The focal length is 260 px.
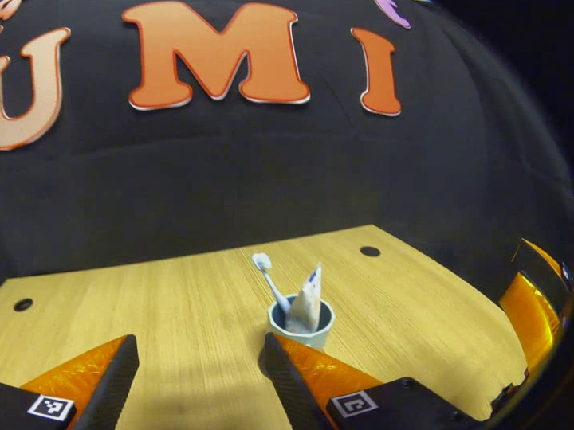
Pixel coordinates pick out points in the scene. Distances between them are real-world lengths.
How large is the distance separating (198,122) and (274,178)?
0.249 m

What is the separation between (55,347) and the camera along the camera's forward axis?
0.894 ft

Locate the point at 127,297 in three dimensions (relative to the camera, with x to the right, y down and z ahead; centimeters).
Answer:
(-36.1, 21.9, 47.8)

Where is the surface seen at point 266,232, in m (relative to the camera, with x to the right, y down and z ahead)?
(-0.057, 0.057, 0.716)

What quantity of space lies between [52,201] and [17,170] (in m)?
0.146

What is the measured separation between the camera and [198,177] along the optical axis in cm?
57.7

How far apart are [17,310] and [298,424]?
0.736 metres

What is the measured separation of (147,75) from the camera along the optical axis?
43.3 cm

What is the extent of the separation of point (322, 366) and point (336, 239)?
2.471 feet

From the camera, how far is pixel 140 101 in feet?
1.478

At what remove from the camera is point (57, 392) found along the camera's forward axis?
0.129 feet

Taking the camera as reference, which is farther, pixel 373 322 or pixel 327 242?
pixel 327 242

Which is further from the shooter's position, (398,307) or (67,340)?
(398,307)

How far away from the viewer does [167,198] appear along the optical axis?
0.562 meters

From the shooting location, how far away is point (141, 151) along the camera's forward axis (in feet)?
1.628

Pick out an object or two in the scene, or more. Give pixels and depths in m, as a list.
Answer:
- wooden table [182,308]: 0.477 m

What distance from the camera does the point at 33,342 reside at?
25.7 centimetres

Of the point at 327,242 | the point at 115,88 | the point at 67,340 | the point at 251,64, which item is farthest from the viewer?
the point at 327,242
